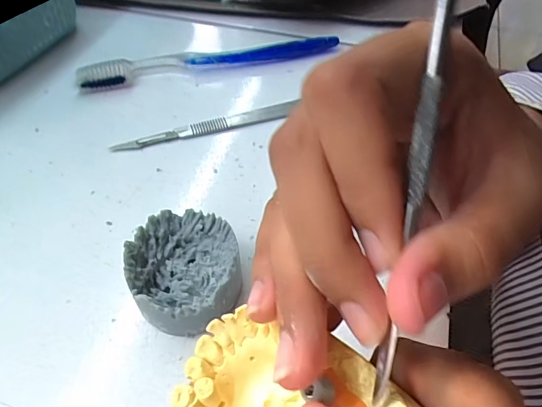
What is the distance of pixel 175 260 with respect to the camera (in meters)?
0.202

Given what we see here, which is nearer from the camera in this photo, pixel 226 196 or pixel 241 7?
pixel 226 196

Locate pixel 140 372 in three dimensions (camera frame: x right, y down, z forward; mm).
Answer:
(-55, 72, 182)

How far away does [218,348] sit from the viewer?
0.412ft

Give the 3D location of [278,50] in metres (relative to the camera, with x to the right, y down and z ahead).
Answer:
(0.006, -0.113, 0.315)

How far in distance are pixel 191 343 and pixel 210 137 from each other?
0.130 meters

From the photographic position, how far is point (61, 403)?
0.568 ft

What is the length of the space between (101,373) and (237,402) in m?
0.088

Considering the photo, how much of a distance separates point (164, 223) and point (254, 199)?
5.9 cm

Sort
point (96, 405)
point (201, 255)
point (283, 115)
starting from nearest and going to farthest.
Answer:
point (96, 405)
point (201, 255)
point (283, 115)

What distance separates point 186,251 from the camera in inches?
8.07

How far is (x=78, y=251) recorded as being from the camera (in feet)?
0.711

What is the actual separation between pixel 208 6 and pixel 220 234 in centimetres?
24.3

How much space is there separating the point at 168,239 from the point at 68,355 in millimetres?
65

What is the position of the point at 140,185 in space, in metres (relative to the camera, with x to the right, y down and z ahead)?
(-0.075, -0.010, 0.245)

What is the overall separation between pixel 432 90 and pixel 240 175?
16.1 cm

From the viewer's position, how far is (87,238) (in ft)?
0.729

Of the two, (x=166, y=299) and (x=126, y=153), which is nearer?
(x=166, y=299)

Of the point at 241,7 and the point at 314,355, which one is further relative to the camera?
the point at 241,7

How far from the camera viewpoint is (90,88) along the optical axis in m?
0.288

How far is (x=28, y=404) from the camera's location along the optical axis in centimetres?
17.3

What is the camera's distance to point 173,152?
261mm

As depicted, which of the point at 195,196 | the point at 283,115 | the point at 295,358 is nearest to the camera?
the point at 295,358
